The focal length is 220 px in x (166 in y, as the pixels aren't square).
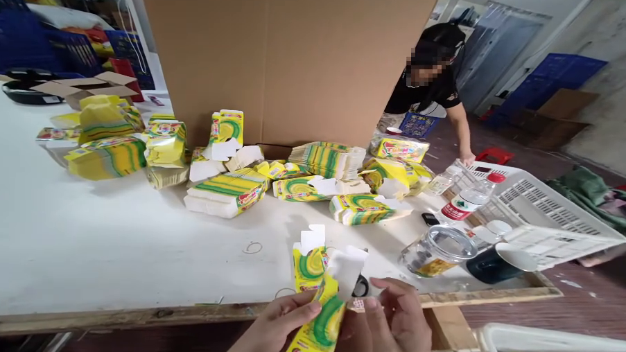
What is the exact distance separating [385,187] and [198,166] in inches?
19.49

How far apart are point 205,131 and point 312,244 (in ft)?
1.715

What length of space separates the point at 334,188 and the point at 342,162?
8.7cm

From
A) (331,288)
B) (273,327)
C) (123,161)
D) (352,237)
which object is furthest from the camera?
(123,161)

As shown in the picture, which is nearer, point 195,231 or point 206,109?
point 195,231

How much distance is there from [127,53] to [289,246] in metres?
3.414

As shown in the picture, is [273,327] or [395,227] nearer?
[273,327]

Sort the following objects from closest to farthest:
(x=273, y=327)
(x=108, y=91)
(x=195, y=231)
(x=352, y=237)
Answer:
1. (x=273, y=327)
2. (x=195, y=231)
3. (x=352, y=237)
4. (x=108, y=91)

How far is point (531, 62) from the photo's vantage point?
14.240 feet

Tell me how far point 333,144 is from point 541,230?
2.933ft

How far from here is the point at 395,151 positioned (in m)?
0.792

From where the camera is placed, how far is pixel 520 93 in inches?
156.77

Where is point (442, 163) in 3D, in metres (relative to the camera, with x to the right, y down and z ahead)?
(1.583, -0.205, 2.612)

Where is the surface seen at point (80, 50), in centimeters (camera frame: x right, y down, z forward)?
(-255.2, -183.3, 244.9)

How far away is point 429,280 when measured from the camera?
1.461ft

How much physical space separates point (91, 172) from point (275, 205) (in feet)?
1.502

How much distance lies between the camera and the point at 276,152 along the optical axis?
731 millimetres

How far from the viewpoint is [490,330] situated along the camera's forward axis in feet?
1.330

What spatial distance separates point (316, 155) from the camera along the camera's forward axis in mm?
558

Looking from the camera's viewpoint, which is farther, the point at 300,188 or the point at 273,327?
the point at 300,188

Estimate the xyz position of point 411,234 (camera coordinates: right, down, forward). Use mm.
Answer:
(262, 208, 565)

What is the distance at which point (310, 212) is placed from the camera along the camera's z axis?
57.4 centimetres

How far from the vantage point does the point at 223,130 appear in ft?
1.826
